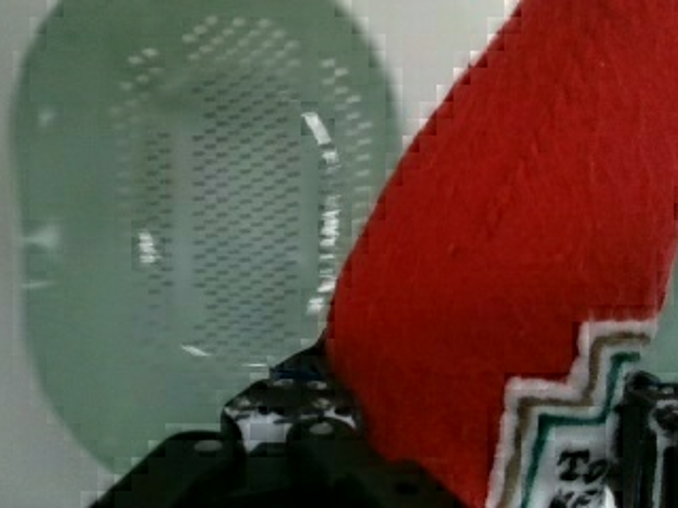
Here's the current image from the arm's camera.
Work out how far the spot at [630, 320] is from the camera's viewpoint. 11.3 centimetres
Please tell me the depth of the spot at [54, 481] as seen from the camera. 32.2 centimetres
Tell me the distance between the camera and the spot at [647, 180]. 10.8 centimetres
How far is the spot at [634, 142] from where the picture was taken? 10.7 centimetres
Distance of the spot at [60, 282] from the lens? 33.6 centimetres
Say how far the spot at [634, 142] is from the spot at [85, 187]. 29.3 centimetres
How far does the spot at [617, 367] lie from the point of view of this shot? 11.6 centimetres
